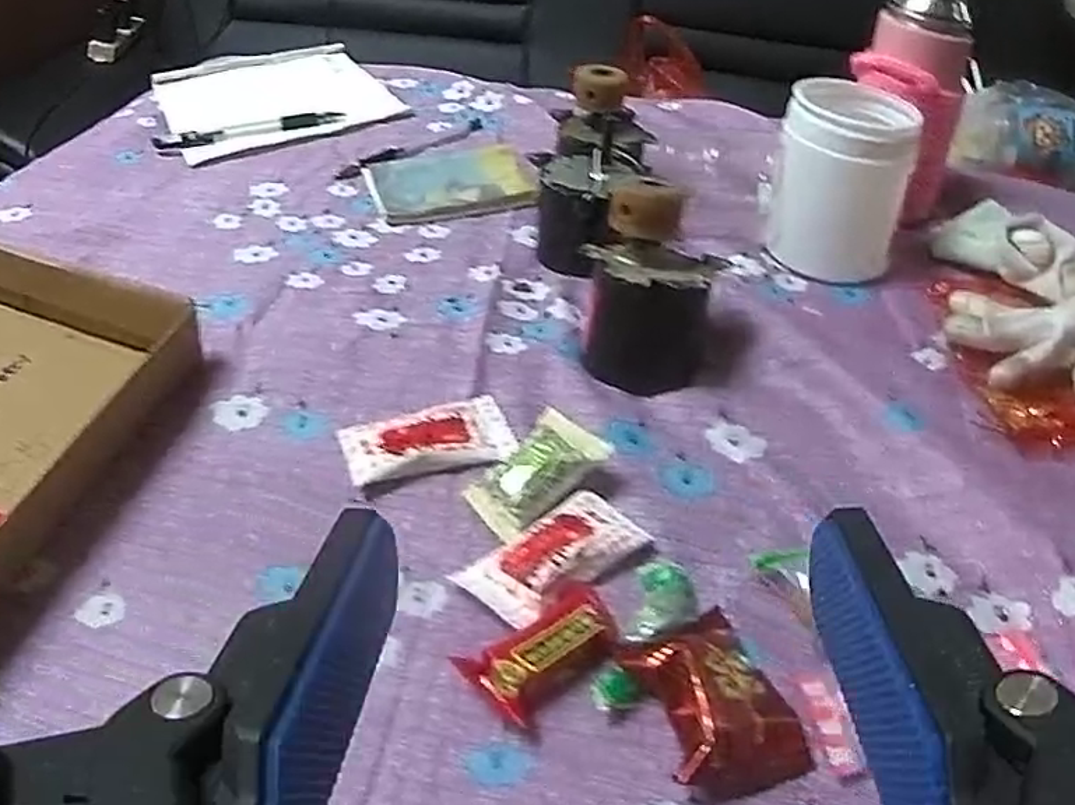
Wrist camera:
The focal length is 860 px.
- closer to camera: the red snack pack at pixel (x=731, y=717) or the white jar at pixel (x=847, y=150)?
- the red snack pack
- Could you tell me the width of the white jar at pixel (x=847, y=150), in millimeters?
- about 79 mm
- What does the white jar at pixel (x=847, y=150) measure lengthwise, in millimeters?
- about 124 mm
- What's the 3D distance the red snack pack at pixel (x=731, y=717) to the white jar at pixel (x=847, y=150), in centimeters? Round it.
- about 33 cm
